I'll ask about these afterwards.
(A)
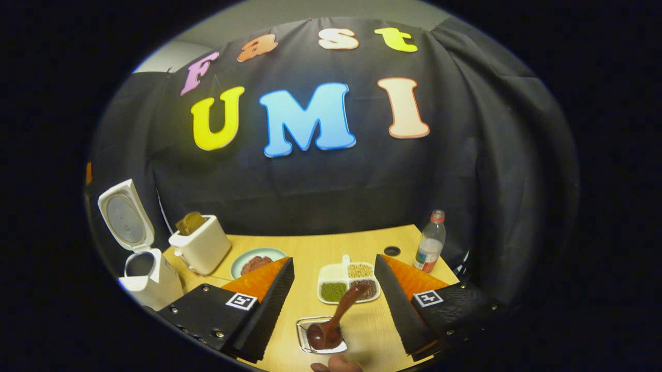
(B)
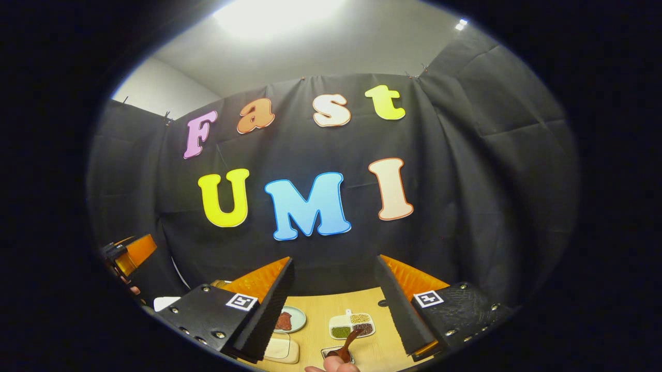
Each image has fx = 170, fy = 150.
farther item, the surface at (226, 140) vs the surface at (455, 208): surface at (226, 140)
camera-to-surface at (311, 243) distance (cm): 67.3
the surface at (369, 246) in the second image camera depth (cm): 66.7
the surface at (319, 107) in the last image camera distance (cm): 75.8
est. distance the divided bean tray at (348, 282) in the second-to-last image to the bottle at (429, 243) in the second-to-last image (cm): 22.1
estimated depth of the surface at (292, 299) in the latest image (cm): 59.8
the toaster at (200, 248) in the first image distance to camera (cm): 36.8
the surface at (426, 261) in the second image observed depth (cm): 64.4
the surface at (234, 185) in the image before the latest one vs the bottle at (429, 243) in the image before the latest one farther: surface at (234, 185) in the image before the latest one
